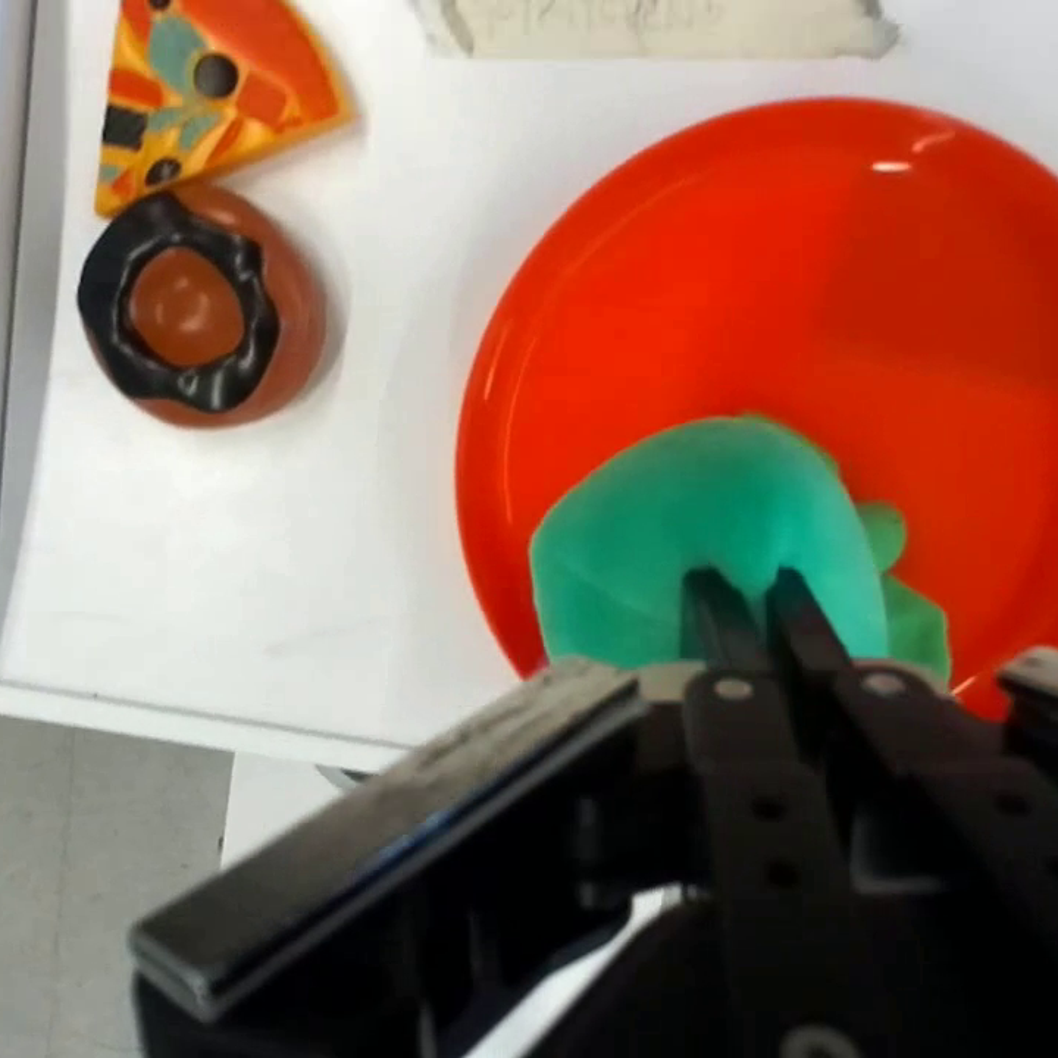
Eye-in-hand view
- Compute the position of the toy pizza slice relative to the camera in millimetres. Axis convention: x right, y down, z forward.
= (-81, -106, 257)
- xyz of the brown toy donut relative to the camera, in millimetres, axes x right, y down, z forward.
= (-89, -57, 260)
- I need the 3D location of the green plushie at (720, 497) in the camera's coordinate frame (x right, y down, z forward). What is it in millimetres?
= (24, -5, 167)
